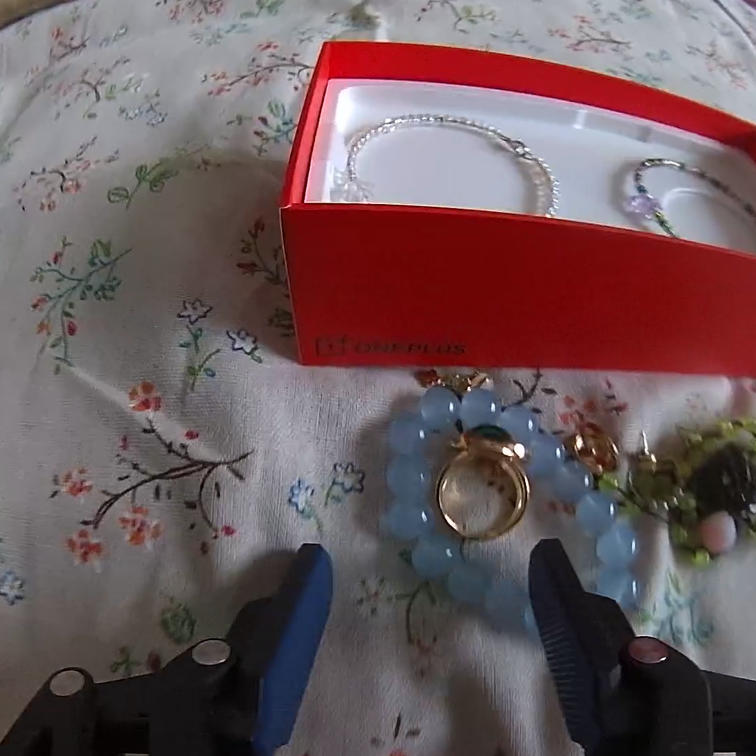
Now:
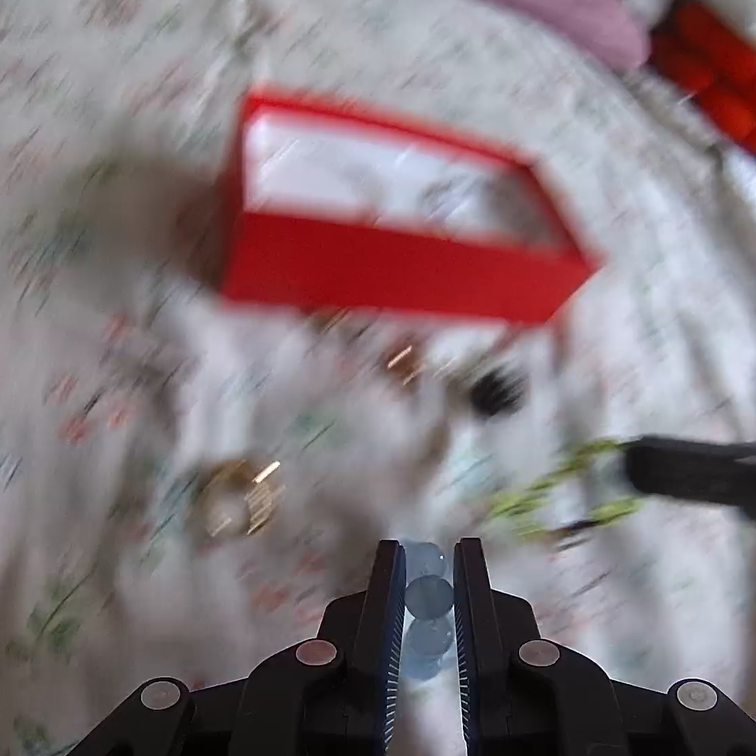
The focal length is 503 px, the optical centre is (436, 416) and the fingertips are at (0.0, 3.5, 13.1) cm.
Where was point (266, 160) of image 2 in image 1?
[358, 136]
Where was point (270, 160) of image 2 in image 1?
[367, 137]
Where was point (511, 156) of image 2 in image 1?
[730, 127]
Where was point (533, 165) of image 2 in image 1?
out of view
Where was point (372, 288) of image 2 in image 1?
[528, 327]
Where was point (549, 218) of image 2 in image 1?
out of view
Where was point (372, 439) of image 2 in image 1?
[522, 578]
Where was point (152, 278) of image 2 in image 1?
[192, 328]
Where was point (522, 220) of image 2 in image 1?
out of view
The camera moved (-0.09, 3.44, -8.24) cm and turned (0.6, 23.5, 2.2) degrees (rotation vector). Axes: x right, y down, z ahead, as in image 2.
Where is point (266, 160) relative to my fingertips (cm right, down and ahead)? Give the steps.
Match in image 1: (358, 136)
Lens distortion: too large to triangulate
Estimated depth: about 19.2 cm
Right of the camera: about -7.5 cm
Down from the camera: about -11.3 cm
Offset = (right, down, depth) - fingertips = (-7.5, -11.3, 19.2) - (0.0, 3.5, 13.1) = (-7.5, -14.8, 6.1) cm
Is that point where the fingertips would close? no
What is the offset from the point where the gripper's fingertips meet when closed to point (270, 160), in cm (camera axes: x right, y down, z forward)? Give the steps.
Match in image 1: (367, 137)
Lens distortion: too large to triangulate
Estimated depth: about 19.4 cm
Right of the camera: about -7.3 cm
Down from the camera: about -11.3 cm
Offset = (right, down, depth) - fingertips = (-7.3, -11.3, 19.4) - (0.0, 3.5, 13.1) = (-7.3, -14.8, 6.3) cm
Is that point where the fingertips would close? no
